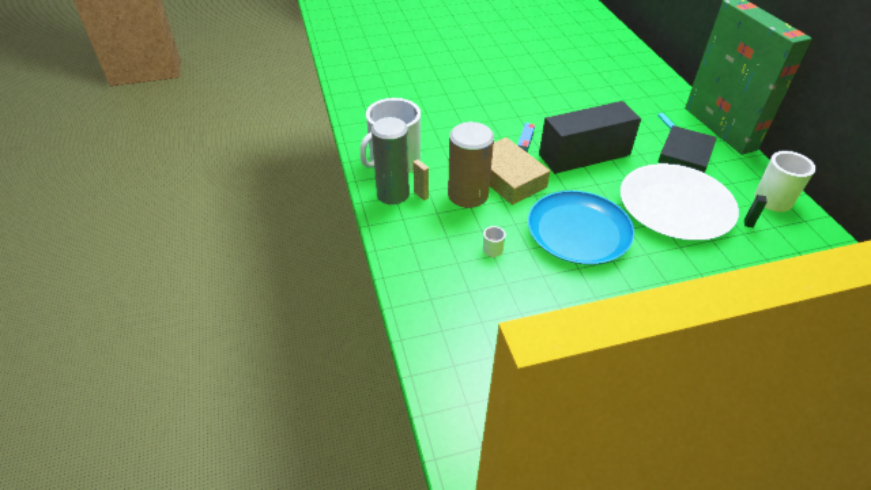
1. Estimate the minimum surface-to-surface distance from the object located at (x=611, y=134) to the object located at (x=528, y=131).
about 1.9 cm
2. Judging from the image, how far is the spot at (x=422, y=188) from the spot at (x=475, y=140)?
about 12.5 cm
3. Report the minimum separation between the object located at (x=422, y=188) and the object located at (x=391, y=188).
about 0.7 cm
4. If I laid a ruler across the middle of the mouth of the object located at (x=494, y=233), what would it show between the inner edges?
about 2.8 cm
